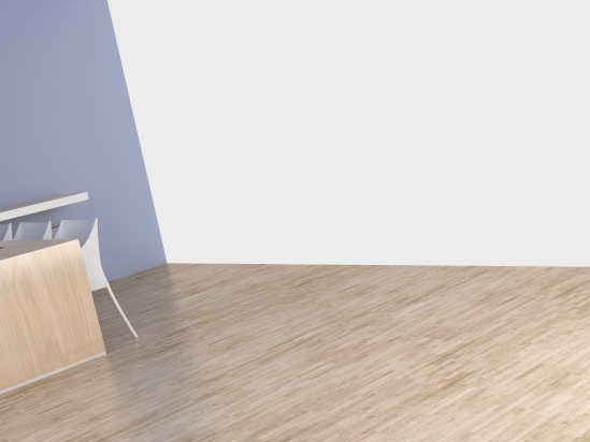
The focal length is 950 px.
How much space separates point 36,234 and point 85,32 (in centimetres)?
244

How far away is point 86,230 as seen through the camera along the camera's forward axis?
6175mm

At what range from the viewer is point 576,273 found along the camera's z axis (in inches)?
215

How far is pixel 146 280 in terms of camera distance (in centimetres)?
815

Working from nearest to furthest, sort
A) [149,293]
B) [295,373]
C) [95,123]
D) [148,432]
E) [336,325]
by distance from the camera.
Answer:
[148,432] < [295,373] < [336,325] < [149,293] < [95,123]

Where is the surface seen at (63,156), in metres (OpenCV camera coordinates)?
(-1.95, -0.54, 8.24)

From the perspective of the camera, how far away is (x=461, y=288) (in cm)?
566

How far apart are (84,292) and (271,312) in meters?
1.15

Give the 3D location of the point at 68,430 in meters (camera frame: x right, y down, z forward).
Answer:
(-1.05, 0.97, 4.44)

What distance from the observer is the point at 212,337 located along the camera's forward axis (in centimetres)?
568

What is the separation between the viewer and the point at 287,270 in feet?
24.0

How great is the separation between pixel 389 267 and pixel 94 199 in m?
3.01

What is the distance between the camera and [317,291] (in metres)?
6.38

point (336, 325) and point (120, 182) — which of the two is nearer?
point (336, 325)

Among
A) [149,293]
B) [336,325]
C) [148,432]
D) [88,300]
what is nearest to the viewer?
[148,432]

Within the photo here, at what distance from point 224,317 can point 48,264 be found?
3.89 ft

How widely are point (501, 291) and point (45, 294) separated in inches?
103

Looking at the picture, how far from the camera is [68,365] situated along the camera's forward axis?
18.5 ft

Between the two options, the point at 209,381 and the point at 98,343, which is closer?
the point at 209,381

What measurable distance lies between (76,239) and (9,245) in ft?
2.15

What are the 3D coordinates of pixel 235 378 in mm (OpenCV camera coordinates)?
(-293, 784, 4736)

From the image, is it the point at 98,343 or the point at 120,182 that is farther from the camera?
the point at 120,182

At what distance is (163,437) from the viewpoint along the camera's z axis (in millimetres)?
4078
